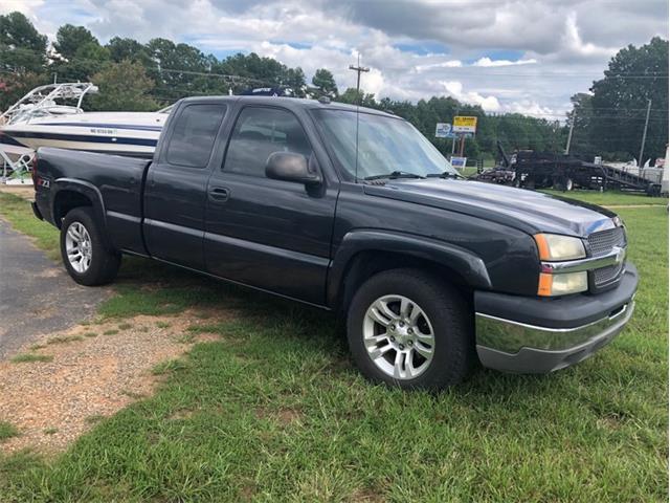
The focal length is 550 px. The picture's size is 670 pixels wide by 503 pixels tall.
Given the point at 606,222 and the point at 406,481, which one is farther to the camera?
the point at 606,222

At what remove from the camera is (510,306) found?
2.89 meters

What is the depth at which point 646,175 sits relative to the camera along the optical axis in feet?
127

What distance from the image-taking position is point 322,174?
3736 millimetres

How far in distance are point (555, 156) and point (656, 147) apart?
49685mm

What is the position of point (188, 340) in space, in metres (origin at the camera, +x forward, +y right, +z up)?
(4.22, -1.13, -0.68)

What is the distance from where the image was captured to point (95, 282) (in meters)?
5.52

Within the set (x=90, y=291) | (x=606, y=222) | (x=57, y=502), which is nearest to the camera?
(x=57, y=502)

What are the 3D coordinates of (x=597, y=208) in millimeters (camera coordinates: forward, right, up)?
(3854, 1849, 306)

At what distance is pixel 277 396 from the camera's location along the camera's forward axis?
3.29m

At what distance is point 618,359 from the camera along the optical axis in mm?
4027

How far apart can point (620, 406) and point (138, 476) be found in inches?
108

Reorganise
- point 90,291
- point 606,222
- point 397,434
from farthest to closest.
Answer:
point 90,291 > point 606,222 > point 397,434

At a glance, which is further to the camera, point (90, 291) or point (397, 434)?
point (90, 291)

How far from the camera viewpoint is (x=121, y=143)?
13.2 meters

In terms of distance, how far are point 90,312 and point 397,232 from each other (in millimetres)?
3005

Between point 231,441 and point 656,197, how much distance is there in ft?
119

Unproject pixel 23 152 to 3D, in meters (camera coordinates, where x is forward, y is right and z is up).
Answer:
(17.23, -9.82, 3.12)

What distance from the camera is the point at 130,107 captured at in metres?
37.7

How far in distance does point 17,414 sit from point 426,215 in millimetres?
2577

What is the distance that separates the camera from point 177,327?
4508mm

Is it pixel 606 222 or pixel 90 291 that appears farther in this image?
pixel 90 291

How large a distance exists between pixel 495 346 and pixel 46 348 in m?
3.14
